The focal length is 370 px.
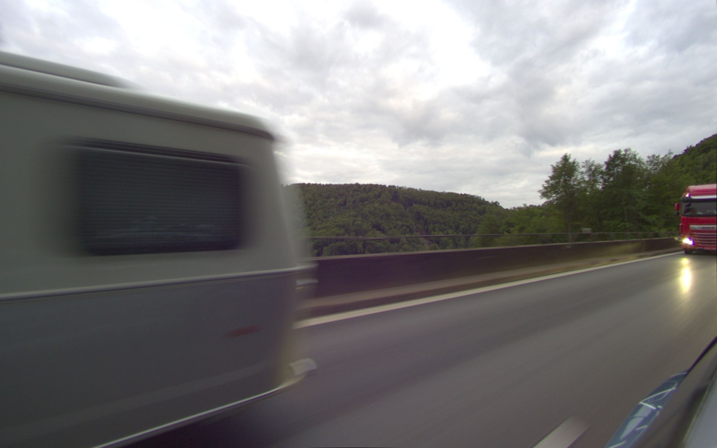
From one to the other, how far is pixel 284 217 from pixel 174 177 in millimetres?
694

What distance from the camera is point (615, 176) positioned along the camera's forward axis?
7258 cm

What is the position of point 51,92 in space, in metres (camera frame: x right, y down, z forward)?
(-1.31, -0.53, 1.61)

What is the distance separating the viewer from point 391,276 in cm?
810

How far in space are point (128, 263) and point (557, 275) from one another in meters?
11.7

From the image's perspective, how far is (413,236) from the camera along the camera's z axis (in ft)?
29.3

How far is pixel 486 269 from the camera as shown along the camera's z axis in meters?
10.5

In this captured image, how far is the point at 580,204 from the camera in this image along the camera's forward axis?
248ft

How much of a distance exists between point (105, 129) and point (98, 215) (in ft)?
1.29

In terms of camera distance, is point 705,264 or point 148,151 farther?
point 705,264

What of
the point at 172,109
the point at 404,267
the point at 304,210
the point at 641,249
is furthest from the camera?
the point at 641,249

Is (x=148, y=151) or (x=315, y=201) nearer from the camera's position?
(x=148, y=151)

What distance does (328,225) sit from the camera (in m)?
2.56

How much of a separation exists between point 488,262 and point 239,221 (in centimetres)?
954

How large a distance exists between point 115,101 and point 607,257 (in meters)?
18.9

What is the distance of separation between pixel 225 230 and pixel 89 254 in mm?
656

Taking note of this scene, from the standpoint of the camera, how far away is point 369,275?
7.68 metres

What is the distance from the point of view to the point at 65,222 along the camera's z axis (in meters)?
1.62

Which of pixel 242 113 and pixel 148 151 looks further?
pixel 242 113

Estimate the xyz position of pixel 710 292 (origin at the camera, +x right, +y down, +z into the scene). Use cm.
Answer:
(789, 156, 818)

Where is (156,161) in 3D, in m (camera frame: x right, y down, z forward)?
(-1.00, -0.29, 1.88)

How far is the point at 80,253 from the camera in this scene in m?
1.64

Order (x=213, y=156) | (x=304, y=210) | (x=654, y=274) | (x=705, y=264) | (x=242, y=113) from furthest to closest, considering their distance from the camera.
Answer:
(x=705, y=264) > (x=654, y=274) > (x=304, y=210) > (x=242, y=113) > (x=213, y=156)
